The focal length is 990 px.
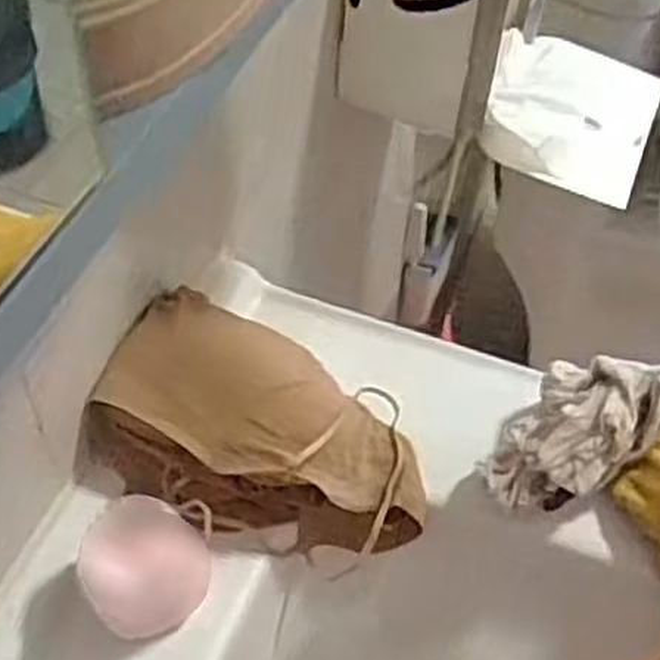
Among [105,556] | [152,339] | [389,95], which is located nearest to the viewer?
[105,556]

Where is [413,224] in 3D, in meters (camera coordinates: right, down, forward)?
(0.105, -0.132, 1.255)

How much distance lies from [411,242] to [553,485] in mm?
745

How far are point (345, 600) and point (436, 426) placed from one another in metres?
0.14

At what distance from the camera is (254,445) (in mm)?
553

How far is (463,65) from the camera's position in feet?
2.39

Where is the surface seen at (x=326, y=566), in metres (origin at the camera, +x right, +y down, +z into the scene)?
(-0.002, 0.143, 0.593)

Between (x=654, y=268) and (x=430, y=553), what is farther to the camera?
(x=654, y=268)

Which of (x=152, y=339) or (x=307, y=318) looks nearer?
(x=152, y=339)

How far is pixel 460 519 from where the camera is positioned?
581mm

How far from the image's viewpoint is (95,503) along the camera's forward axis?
1.823ft

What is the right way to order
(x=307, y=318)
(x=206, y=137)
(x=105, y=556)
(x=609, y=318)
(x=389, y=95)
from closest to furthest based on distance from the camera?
1. (x=105, y=556)
2. (x=307, y=318)
3. (x=389, y=95)
4. (x=206, y=137)
5. (x=609, y=318)

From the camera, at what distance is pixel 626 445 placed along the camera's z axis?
559 millimetres

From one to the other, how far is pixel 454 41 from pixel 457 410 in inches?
10.11

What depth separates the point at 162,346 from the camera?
564 mm

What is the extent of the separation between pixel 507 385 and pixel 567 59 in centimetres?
37.0

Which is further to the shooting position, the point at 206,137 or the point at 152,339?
the point at 206,137

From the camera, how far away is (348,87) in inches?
32.25

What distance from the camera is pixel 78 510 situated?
1.797 feet

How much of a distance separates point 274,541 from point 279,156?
57.4cm

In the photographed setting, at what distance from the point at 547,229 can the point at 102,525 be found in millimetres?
857

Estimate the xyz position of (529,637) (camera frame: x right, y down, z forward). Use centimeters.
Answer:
(12.1, 18.6, 59.2)

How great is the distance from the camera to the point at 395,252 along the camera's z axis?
148.4cm
